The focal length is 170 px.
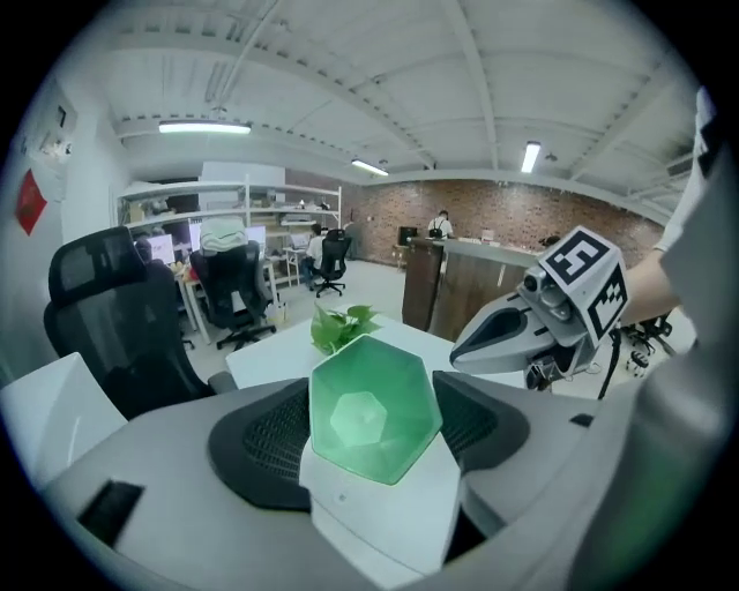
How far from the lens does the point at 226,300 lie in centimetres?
112.2

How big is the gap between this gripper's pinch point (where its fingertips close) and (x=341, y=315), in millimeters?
328

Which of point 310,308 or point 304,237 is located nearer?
point 310,308

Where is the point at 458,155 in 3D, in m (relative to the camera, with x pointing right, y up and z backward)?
(1.912, 3.022, -3.002)

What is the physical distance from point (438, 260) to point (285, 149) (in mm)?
3715

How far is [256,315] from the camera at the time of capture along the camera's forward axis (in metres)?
1.30

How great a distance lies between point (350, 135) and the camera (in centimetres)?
261.6

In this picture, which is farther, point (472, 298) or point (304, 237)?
point (304, 237)

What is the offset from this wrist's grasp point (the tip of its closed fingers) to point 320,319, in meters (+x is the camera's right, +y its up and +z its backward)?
(-0.103, 0.004, -0.206)

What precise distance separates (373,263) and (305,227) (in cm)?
277.9

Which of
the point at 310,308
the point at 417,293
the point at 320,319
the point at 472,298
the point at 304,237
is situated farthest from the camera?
the point at 304,237

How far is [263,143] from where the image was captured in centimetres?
230.9

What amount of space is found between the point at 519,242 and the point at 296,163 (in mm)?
5067

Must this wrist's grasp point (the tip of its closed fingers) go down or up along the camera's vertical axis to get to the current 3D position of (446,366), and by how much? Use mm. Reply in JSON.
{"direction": "down", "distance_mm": 174}

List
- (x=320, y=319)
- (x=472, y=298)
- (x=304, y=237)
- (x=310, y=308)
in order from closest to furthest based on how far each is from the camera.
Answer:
1. (x=320, y=319)
2. (x=472, y=298)
3. (x=310, y=308)
4. (x=304, y=237)

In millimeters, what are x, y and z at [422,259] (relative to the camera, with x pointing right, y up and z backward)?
(359, 241, -1206)

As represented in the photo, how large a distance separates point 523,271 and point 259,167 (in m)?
6.28

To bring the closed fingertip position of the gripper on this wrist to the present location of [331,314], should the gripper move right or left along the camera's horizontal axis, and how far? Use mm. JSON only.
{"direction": "left", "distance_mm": 108}

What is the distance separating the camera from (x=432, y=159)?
3480 millimetres

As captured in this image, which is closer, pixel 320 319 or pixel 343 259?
pixel 320 319

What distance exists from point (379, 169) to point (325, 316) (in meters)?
4.24

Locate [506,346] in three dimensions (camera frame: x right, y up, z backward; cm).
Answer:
(12.7, -5.1, -13.7)

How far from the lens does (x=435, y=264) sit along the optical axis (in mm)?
1143

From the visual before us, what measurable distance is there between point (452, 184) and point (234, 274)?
458.8 cm

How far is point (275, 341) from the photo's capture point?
1.840 ft

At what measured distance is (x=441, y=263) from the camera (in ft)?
3.69

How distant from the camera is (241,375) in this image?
39.9cm
